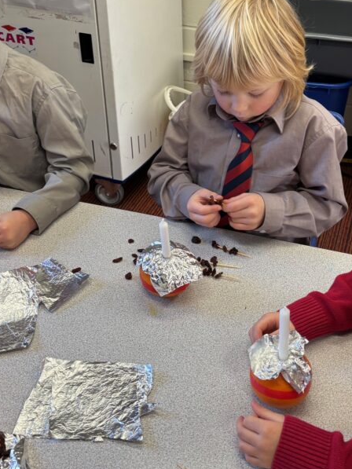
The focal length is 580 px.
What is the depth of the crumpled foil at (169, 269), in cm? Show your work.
Edge pixels: (152, 243), (183, 287)
Actual size ≈ 8.4 cm
Size in pixels = sqrt((183 - 152)^2 + (287 - 243)^2) = 54 px
Distance from the camera = focal length * actual size / size in pixels = 580 * 8.4 / 54 = 90.2 cm
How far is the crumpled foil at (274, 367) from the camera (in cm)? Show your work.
Edge pixels: (249, 367), (311, 368)
Actual size ≈ 8.1 cm
Size in pixels = sqrt((311 - 249)^2 + (368 - 367)^2) = 62 px
Distance from the camera = focal length * actual size / size in pixels = 580 * 8.1 / 62 = 75.8 cm
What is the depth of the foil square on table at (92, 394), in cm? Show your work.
Edge pixels: (25, 400), (154, 408)
Actual size ≈ 17.1 cm
Size in pixels = sqrt((154 - 25)^2 + (408 - 400)^2) = 129 px
Distance from the camera = focal length * actual size / size in pixels = 580 * 17.1 / 129 = 76.9 cm
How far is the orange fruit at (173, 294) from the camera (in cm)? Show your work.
Edge pixels: (138, 270), (188, 287)
Actual size ≈ 8.5 cm
Size in pixels = sqrt((188 - 138)^2 + (287 - 270)^2) = 53 px
Distance from the camera = focal length * actual size / size in pixels = 580 * 8.5 / 53 = 93.0 cm
